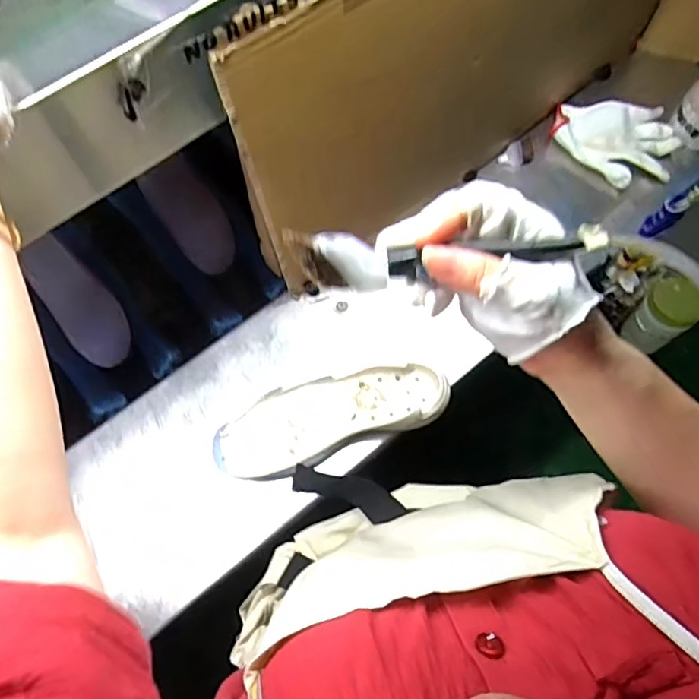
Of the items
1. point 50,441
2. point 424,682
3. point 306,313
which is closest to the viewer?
point 424,682

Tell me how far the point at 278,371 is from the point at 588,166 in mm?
546

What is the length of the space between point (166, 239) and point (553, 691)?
76.6 cm

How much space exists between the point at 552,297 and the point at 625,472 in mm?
149

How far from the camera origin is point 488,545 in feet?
1.02

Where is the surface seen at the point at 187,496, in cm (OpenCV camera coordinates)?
(-19.7, 17.9, 68.8)

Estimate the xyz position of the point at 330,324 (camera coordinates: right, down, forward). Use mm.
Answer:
(-25, -33, 743)

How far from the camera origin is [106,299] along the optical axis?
0.79 m

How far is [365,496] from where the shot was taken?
52.1 centimetres

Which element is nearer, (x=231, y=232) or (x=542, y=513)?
(x=542, y=513)

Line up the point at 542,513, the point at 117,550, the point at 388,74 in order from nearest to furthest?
the point at 542,513 → the point at 388,74 → the point at 117,550

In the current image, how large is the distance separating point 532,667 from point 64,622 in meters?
0.19

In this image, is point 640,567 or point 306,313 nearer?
point 640,567

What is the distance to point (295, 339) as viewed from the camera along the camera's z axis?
2.416ft

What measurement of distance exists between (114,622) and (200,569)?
0.46 metres

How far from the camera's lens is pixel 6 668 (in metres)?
0.19

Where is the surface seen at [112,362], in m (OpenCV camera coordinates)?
(-0.333, 0.019, 0.797)

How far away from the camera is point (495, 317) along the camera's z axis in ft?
0.99

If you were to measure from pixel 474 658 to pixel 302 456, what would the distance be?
0.43 m

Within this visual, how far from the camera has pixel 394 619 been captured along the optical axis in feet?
0.88

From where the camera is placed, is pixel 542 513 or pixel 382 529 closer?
pixel 542 513

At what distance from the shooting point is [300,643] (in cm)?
27.4

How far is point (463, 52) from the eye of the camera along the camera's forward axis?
0.56 metres
